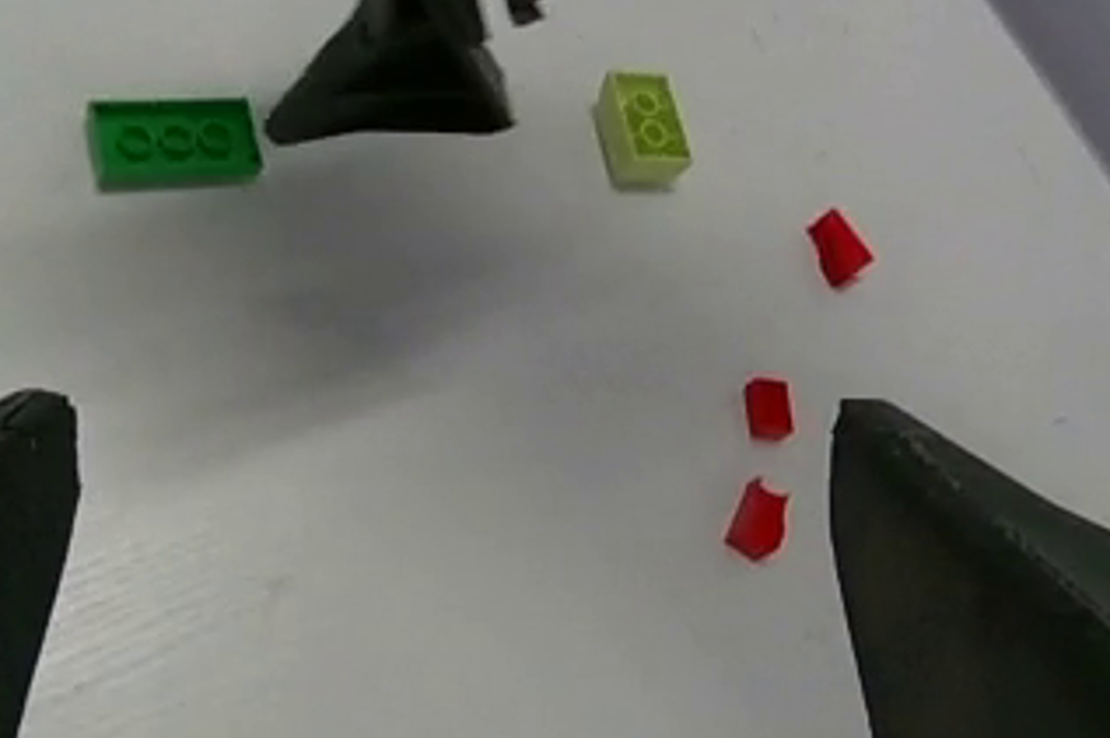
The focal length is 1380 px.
[request] How wide is the small green lego near <642, 134>, so I know how far to open the claw?
[reply] My estimate is 4.0 cm.
